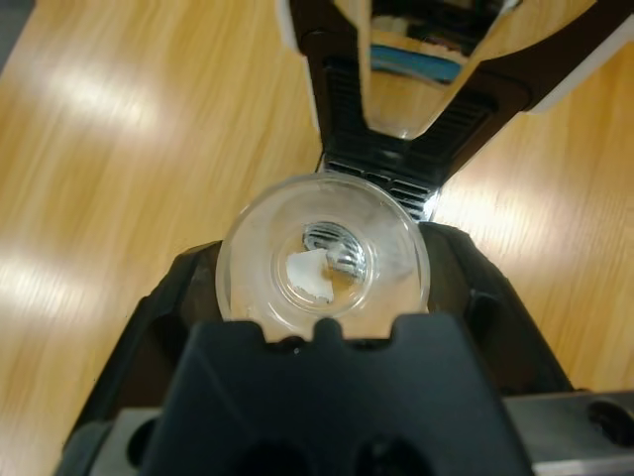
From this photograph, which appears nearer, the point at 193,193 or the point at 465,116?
the point at 465,116

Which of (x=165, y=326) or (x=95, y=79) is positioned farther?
(x=95, y=79)

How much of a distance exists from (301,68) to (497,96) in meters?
0.18

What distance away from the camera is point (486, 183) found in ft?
0.71

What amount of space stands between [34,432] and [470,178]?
396mm

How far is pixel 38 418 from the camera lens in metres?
0.23

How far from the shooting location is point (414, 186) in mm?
193

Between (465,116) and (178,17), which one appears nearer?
(465,116)

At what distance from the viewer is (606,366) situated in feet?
0.66

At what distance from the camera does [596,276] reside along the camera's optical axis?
206 mm

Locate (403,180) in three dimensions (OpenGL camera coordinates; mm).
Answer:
(53, 50, -194)

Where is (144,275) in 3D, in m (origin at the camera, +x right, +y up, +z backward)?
(-0.141, -0.014, -0.230)

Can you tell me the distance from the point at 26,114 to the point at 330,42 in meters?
0.31

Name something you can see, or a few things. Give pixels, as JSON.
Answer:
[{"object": "small clear glass tumbler", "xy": [324, 260]}]

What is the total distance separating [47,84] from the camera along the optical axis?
25.2 centimetres

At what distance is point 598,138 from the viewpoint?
0.698ft

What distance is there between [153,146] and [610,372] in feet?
1.25

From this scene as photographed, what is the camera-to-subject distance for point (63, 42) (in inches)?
10.00
